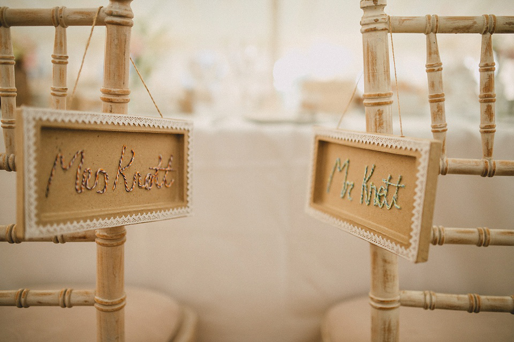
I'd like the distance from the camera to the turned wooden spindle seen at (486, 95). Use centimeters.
62.2 centimeters.
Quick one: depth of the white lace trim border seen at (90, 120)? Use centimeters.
53.8 centimeters.
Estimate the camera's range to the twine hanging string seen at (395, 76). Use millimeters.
573 millimeters.
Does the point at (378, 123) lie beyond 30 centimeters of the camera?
Yep.
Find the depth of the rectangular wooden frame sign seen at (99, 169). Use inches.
22.1 inches.
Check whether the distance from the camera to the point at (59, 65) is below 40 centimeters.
Nope.
